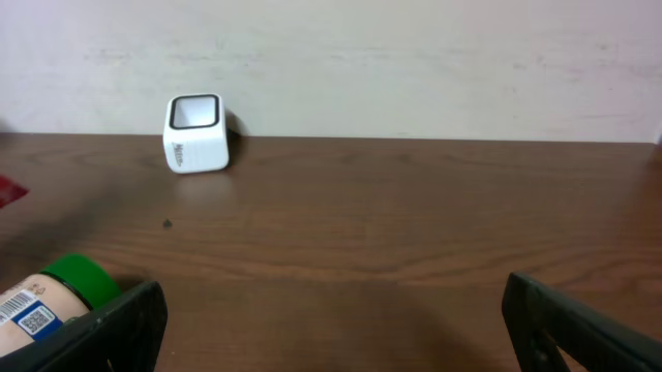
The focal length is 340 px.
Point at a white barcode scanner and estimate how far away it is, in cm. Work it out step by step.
Position in the image: (193, 132)
Edge pixels: (163, 136), (225, 130)
Span in the image = √((225 - 163)² + (136 - 130)²) = 62 px
Actual span ≈ 8.4 cm
Depth = focal length × actual span / span in the image = 340 × 8.4 / 62 = 46.1 cm
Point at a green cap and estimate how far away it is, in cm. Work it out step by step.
Position in the image: (84, 277)
Edge pixels: (75, 290), (94, 263)
Span in the image = √((94 - 75)² + (290 - 263)²) = 33 px
Actual span ≈ 2.3 cm
Depth = focal length × actual span / span in the image = 340 × 2.3 / 33 = 23.7 cm
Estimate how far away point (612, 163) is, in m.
0.509
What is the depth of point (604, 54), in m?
0.497
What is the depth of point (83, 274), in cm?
24.3
